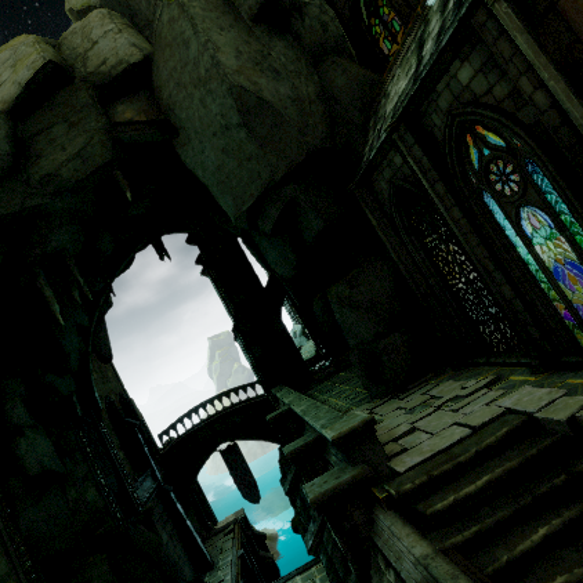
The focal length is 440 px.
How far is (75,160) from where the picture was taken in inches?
515

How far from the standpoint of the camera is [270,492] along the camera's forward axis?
2784 inches

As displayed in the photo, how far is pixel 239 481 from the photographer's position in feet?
114

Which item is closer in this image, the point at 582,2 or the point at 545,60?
the point at 582,2

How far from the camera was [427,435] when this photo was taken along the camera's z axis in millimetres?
8919

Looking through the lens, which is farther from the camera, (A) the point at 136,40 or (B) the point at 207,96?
(A) the point at 136,40

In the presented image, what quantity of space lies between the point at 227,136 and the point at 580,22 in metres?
8.93

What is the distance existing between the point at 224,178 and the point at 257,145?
5.65 feet

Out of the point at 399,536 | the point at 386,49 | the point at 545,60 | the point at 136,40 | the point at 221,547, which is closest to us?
the point at 545,60

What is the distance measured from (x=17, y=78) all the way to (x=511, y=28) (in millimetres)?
12652

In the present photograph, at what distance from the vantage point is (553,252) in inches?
906

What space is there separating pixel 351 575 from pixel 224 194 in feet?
34.3

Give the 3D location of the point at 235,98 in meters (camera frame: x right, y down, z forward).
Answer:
(-1.61, -5.22, 11.85)

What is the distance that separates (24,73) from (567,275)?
21.5 metres

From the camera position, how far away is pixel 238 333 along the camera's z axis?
26.4 m

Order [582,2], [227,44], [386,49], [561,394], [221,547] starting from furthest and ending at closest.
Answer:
[221,547]
[386,49]
[227,44]
[561,394]
[582,2]

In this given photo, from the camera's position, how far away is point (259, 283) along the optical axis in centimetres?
2680

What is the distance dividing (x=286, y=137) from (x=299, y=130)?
0.38 metres

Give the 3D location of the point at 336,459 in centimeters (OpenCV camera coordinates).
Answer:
(96, 396, 1068)

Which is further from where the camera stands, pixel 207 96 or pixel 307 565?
pixel 307 565

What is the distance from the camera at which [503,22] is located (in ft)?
20.4

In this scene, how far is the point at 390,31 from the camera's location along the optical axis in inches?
599

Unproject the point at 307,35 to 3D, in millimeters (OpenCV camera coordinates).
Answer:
(349, -7538, 13162)
